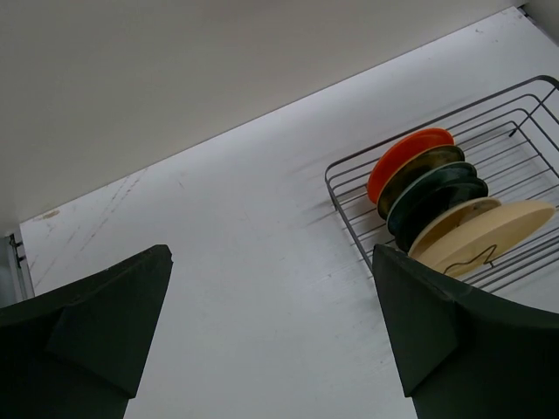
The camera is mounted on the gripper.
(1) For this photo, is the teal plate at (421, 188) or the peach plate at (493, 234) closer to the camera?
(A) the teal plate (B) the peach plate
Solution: B
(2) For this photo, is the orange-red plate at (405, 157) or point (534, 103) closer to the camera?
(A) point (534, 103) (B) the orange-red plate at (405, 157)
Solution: B
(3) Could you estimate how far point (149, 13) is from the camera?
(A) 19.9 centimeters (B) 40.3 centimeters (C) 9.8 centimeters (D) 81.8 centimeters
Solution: B
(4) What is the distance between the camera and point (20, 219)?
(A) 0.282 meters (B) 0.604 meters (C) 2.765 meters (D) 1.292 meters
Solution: B
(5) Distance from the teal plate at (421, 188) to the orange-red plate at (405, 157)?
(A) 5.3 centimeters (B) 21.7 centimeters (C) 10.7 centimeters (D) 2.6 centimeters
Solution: A
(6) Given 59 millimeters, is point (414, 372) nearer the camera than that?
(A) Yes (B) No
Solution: B
